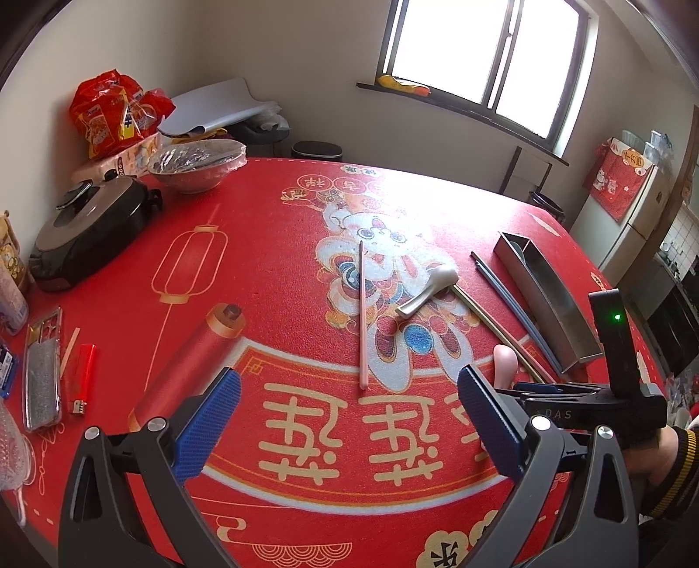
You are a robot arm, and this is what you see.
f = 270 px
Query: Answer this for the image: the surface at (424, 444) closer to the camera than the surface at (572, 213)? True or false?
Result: True.
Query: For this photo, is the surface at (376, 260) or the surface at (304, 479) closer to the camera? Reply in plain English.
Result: That's the surface at (304, 479).
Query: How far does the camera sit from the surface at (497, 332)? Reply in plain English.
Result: Around 303 mm.
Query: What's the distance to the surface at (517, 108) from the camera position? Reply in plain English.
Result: Looks like 1172 mm.
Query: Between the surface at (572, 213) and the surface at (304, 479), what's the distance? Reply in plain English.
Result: It's about 2507 mm.
